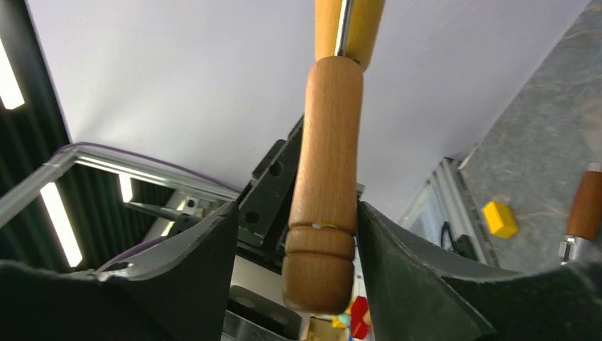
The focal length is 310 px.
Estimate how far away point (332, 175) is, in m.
0.125
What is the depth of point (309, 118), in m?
0.141
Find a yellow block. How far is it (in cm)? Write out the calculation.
Location: (501, 219)
Endpoints: (490, 201), (508, 237)
Size in the image = √((508 − 490)² + (237 − 201)²) = 40 px
Actual size ≈ 5.8 cm
Distance from the camera = focal length × actual size / size in the image = 310 × 5.8 / 40 = 45.0 cm
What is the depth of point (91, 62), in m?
0.656
